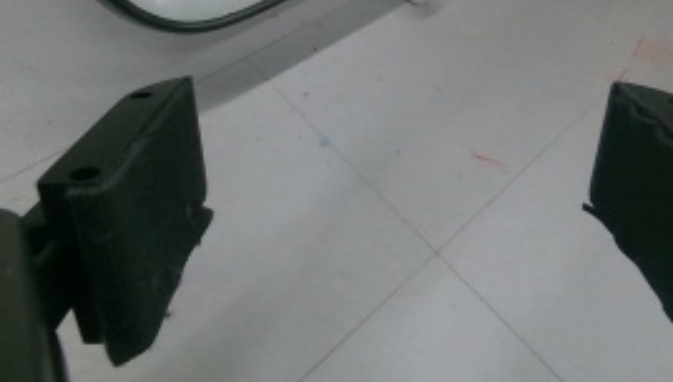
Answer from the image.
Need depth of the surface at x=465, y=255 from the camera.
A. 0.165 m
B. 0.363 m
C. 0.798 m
A
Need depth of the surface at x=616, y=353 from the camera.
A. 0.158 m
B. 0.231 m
A
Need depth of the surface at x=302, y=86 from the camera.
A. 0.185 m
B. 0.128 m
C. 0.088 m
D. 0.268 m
A
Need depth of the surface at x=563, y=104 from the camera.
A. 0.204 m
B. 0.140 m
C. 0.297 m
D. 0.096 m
A
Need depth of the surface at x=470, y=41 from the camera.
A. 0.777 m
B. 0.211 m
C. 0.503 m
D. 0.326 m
B
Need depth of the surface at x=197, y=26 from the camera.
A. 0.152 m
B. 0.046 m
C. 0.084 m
A
